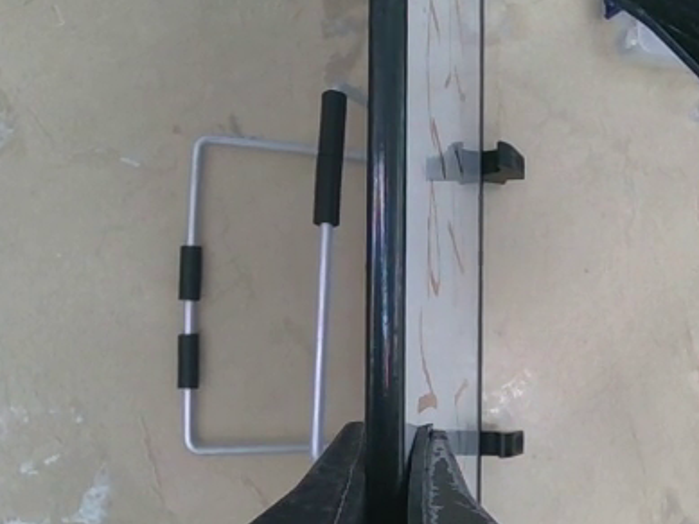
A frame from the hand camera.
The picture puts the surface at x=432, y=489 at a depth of 104 mm.
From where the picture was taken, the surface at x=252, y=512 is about 384 mm away.
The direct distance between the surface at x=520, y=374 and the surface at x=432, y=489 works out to 340 mm.
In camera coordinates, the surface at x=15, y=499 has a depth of 356 mm.
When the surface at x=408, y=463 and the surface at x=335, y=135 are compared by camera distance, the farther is the surface at x=335, y=135.
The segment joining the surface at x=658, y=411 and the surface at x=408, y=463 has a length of 389 mm.
